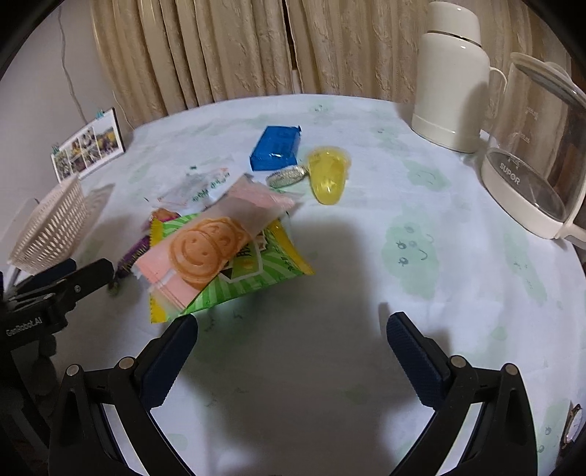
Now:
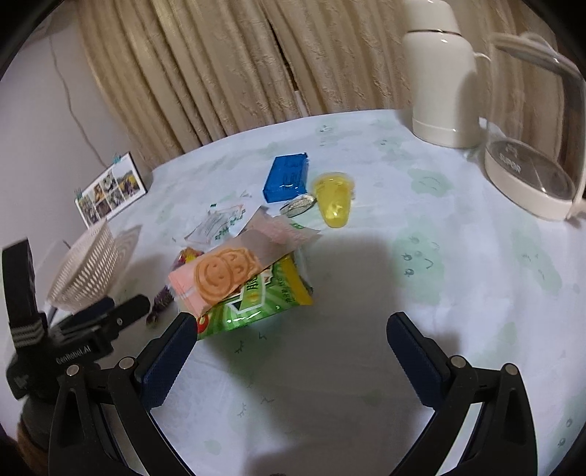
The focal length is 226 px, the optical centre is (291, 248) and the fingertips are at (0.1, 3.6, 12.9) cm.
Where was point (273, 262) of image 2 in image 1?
[262, 230]
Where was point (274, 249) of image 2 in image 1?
[260, 217]
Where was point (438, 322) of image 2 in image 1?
[432, 317]
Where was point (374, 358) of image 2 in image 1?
[359, 350]
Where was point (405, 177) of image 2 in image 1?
[401, 167]
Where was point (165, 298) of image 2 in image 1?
[129, 262]
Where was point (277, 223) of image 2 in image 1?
[263, 192]
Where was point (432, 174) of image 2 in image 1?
[429, 168]
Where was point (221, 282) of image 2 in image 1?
[206, 259]
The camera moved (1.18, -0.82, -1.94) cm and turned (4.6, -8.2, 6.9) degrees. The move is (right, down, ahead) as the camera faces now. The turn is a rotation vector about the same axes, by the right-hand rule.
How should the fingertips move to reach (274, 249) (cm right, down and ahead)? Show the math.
In image 1: (260, 217)
Lens distortion: small
With the camera's turn undone = (260, 217) rotated by (-4.6, 8.2, -6.9) degrees = (290, 237)
Shift in x = 290 - 274 = 16 px
Pixels from centre = 290 - 291 = -1 px
Depth = (focal length * move right - pixels from centre * move ahead) / shift = (226 * 1.18 - (-1) * (-1.94)) / 16 = (266.68 - 1.94) / 16 = 264.74 / 16 = 16.5 cm
Right of the camera = (x - centre x) * depth / focal length = (274 - 291) * 16.5 / 226 = -1.2 cm
Down from the camera = (y - centre y) * depth / focal length = (249 - 248) * 16.5 / 226 = 0.1 cm
From the fingertips = (right, down, depth) - fingertips = (-1.2, 0.1, 16.5) - (0.1, 3.6, 12.9) = (-1.3, -3.5, 3.6) cm
Between the fingers? no
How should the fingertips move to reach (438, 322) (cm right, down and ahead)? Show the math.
In image 1: (432, 317)
Lens distortion: significant, but it mostly cancels in the depth
With the camera's turn undone = (432, 317) rotated by (-4.6, 8.2, -6.9) degrees = (497, 324)
Shift in x = 497 - 438 = 59 px
Pixels from centre = 497 - 291 = 206 px
Depth = (focal length * move right - pixels from centre * move ahead) / shift = (226 * 1.18 - 206 * (-1.94)) / 59 = (266.68 - (-399.64)) / 59 = 666.32 / 59 = 11.3 cm
Right of the camera: about 9.2 cm
Down from the camera: about 4.6 cm
From the fingertips = (right, down, depth) - fingertips = (9.2, 4.6, 11.3) - (0.1, 3.6, 12.9) = (9.1, 1.0, -1.6) cm
Between the fingers? no
